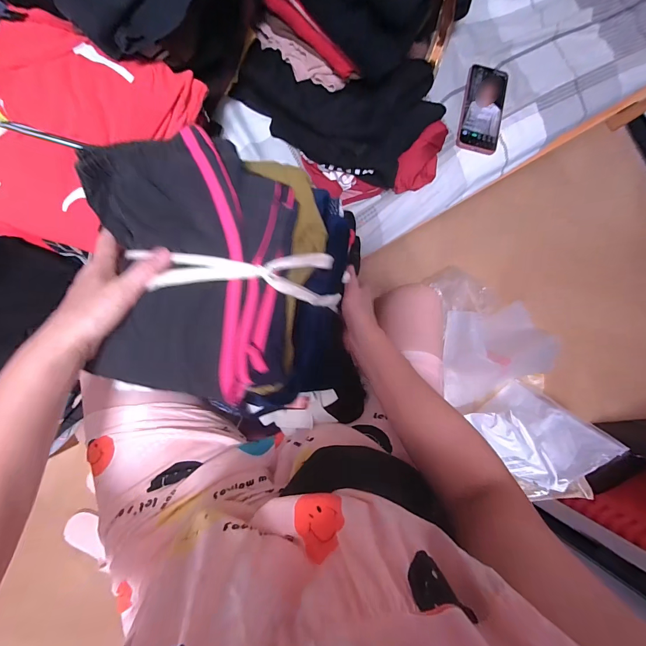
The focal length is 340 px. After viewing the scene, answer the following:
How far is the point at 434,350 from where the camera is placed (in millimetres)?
502

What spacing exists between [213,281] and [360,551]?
247 mm

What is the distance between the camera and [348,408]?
1.515 ft

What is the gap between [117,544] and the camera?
0.362m

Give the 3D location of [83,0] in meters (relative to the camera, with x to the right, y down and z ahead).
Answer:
(-0.241, -0.324, 0.338)

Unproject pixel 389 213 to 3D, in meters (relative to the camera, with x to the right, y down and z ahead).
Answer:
(0.120, -0.199, 0.611)

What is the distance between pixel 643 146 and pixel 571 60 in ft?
2.760

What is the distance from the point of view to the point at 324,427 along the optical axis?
1.518 ft

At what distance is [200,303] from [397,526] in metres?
0.243

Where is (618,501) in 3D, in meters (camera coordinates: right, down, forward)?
(0.943, 0.567, 1.070)

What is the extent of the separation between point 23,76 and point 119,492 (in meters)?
0.464

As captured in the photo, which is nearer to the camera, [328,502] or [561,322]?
[328,502]

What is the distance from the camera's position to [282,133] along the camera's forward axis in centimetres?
57.6

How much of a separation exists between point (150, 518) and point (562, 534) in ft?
2.713

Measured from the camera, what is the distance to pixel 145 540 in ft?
1.144

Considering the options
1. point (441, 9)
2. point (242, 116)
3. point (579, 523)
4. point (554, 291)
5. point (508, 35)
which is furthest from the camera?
point (554, 291)

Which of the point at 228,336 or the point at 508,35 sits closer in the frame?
the point at 228,336

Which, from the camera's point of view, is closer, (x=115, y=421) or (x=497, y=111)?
(x=115, y=421)

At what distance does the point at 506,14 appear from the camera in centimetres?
63.8

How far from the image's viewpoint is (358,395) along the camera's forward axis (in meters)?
0.471

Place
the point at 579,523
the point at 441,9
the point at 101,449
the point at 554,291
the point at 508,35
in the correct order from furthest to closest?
1. the point at 554,291
2. the point at 579,523
3. the point at 508,35
4. the point at 441,9
5. the point at 101,449

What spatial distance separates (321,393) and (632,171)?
4.888 feet

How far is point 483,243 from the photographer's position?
4.347 ft
